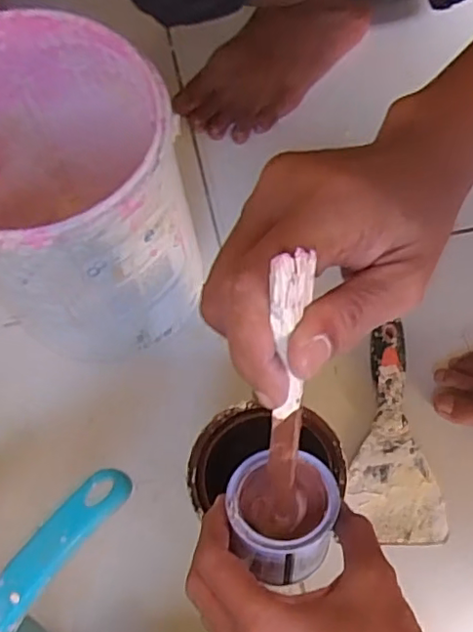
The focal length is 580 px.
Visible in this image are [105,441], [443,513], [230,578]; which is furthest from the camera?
[105,441]

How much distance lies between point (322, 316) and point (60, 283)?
29.0cm

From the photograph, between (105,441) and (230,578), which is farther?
(105,441)

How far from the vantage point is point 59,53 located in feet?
1.592

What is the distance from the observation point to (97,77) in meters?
0.500

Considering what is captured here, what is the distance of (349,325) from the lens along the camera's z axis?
184 millimetres

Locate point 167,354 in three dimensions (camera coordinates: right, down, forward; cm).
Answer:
(-6.1, 4.0, 55.1)

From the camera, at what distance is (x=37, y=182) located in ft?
1.908

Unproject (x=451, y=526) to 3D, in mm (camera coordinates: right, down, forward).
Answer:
(183, 179, 450)

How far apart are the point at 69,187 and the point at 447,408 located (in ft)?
1.329

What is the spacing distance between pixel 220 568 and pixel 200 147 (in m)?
0.500

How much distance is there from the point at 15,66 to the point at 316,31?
1.017 ft

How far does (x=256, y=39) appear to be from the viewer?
0.653 metres

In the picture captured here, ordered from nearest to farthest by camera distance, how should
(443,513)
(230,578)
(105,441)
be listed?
(230,578)
(443,513)
(105,441)

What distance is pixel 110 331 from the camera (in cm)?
50.1

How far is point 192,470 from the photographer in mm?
377

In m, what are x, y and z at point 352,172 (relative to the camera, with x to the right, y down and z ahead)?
(0.038, -0.043, 0.191)

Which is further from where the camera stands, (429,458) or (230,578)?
(429,458)

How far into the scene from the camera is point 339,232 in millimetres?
185

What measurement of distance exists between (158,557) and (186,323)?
21.3 centimetres

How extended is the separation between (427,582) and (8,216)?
0.497 meters

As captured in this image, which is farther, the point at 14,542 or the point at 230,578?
the point at 14,542

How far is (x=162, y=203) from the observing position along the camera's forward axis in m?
0.426
